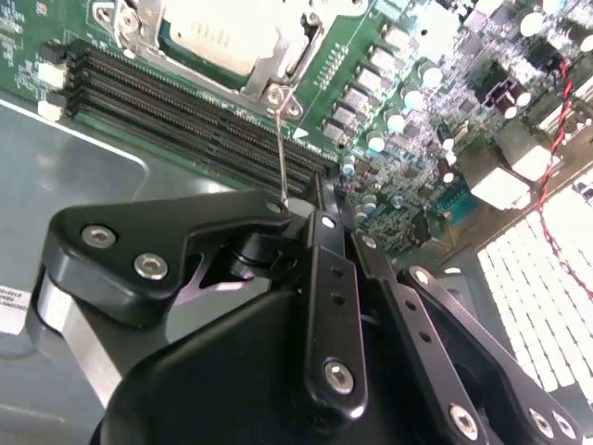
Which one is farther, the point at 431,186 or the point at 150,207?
the point at 431,186

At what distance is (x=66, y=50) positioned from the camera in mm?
158

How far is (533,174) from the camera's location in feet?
0.557

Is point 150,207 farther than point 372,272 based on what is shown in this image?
No

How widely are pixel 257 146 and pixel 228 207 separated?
0.106 m

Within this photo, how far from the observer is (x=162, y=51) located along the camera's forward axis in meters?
0.164

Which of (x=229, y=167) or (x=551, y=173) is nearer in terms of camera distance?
(x=551, y=173)

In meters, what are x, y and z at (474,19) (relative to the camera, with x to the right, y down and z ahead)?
(0.067, -0.075, 0.136)

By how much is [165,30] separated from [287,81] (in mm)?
57

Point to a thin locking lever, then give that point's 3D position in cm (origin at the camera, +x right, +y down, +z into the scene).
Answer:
[280, 149], at (-0.8, -3.8, 19.5)

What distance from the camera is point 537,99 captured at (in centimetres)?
17.2

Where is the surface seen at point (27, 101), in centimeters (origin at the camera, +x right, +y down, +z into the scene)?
(-14.1, -6.2, 19.0)

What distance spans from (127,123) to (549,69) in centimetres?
19.9

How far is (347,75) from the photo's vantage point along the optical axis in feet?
0.562

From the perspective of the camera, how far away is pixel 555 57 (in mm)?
146

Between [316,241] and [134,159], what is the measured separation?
0.466ft

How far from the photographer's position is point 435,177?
20.9 cm

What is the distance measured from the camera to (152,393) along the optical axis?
53mm
